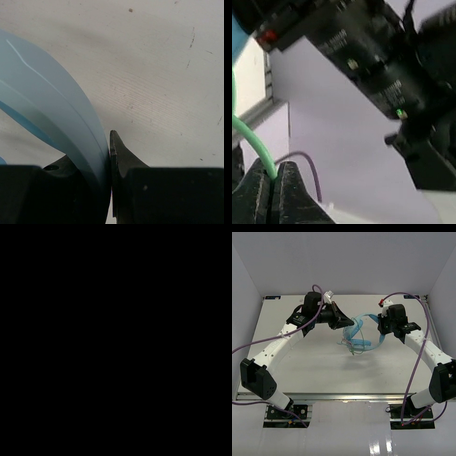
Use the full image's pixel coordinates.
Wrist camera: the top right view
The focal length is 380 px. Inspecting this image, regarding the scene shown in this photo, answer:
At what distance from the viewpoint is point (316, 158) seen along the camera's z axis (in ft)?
2.932

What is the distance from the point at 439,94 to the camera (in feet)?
1.036

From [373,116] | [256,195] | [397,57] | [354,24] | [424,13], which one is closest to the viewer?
[256,195]

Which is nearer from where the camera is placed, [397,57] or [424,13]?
[397,57]

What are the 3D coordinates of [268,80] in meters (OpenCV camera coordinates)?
(-0.161, -0.066, 0.792)

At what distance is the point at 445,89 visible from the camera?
1.014 ft

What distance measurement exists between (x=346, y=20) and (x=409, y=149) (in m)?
0.119

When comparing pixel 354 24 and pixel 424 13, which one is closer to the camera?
pixel 354 24

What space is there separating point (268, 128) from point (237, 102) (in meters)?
0.137

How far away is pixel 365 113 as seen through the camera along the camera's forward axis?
79.2 cm

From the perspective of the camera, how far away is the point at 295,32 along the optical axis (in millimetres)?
271

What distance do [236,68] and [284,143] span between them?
29.3 cm

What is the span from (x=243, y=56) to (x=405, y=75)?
420 millimetres

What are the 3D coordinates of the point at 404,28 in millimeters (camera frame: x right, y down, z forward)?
(45, -63, 297)

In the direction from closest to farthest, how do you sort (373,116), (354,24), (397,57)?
(354,24)
(397,57)
(373,116)

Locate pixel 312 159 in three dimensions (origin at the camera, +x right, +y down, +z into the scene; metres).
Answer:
(-0.076, 0.114, 0.899)

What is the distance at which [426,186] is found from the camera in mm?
338

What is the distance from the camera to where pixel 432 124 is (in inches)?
12.51

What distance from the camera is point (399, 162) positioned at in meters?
0.821

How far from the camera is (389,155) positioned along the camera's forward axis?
0.820 m

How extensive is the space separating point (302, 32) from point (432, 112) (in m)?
0.126

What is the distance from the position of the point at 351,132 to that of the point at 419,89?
523mm
